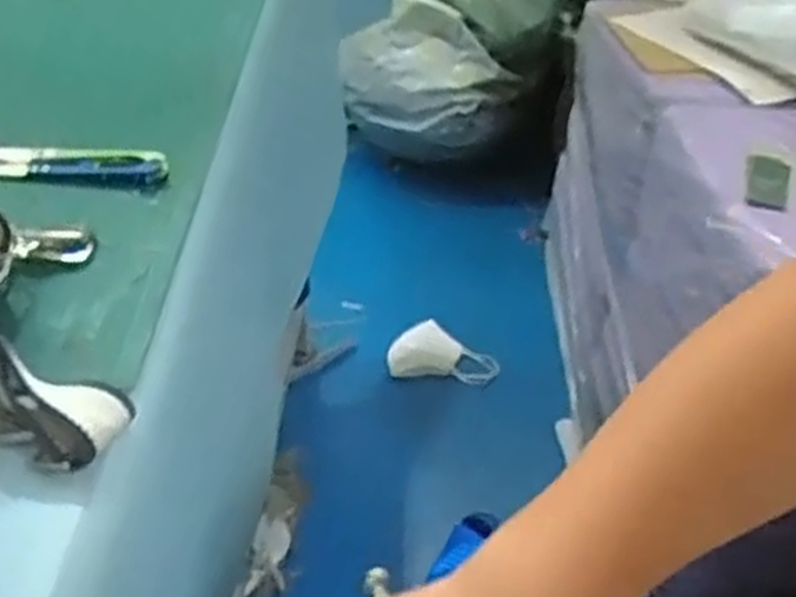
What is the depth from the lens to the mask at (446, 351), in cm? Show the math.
Opposite edges: (385, 356), (499, 366)
Real span across the line of sight ≈ 17.6 cm
Span in pixels = √((499 - 385)² + (366 - 356)²) = 114 px
Focal length ≈ 980 px
Depth = focal length × real span / span in pixels = 980 × 17.6 / 114 = 151.3 cm
